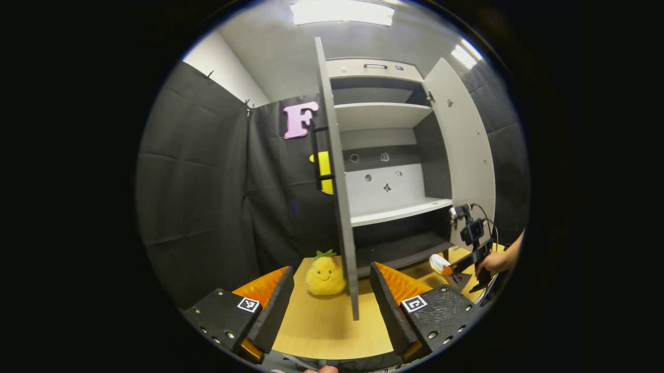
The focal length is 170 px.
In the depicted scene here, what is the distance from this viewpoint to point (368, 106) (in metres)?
0.552

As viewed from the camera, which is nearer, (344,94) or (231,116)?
(344,94)

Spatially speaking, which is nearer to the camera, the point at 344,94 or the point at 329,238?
the point at 344,94

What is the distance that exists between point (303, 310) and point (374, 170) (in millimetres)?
746

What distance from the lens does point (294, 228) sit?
1.043m

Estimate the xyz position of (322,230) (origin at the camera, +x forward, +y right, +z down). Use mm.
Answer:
(1041, -53, 307)

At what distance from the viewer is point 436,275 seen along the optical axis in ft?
1.513

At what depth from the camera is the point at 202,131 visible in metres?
0.741

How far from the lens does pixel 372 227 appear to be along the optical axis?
743mm

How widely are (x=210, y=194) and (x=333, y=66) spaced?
1.029m

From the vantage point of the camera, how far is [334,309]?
1.426ft

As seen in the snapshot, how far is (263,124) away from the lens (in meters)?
1.102

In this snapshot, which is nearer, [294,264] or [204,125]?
[204,125]

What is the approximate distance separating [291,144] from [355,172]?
0.559m

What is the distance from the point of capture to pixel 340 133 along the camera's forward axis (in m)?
0.777

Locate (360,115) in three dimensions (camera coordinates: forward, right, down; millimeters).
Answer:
(629, 125, -352)

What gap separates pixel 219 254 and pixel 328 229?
0.733m

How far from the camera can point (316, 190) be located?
3.456 ft

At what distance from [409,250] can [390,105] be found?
66.6 cm

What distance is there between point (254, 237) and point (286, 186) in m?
0.493

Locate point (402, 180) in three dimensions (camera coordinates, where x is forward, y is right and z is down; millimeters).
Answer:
(761, 353, -48)
